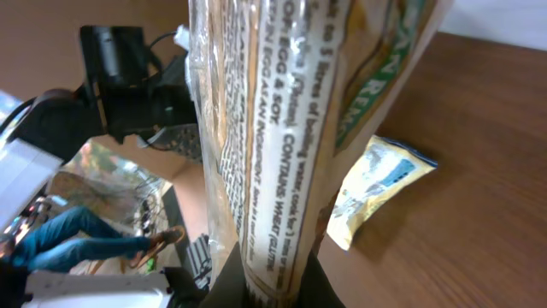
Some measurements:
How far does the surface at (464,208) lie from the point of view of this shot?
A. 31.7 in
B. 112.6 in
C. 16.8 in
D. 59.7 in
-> C. 16.8 in
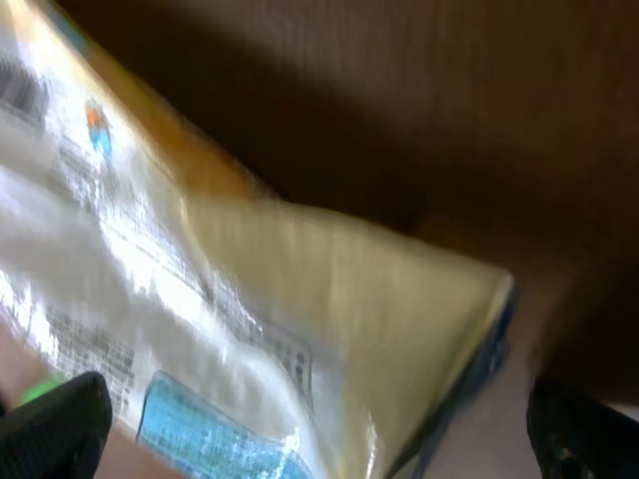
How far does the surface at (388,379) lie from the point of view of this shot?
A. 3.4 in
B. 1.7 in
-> A. 3.4 in
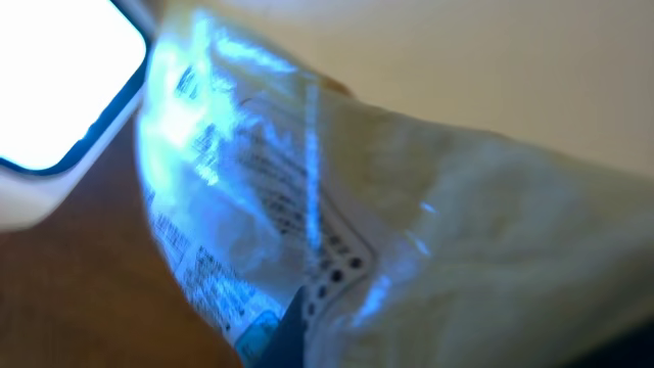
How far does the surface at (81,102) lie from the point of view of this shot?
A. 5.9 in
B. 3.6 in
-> A. 5.9 in
